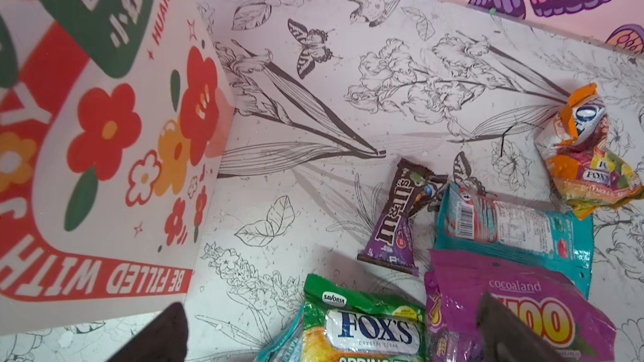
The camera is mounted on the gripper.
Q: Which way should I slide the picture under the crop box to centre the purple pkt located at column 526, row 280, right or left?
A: left
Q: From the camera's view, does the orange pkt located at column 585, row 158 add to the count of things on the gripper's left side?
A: no
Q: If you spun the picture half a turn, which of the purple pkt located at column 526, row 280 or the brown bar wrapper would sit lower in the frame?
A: the brown bar wrapper
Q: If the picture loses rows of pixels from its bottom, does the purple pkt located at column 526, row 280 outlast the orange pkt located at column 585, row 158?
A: no
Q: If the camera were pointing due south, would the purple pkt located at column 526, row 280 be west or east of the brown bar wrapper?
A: west
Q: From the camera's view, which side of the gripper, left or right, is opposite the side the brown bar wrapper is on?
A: left
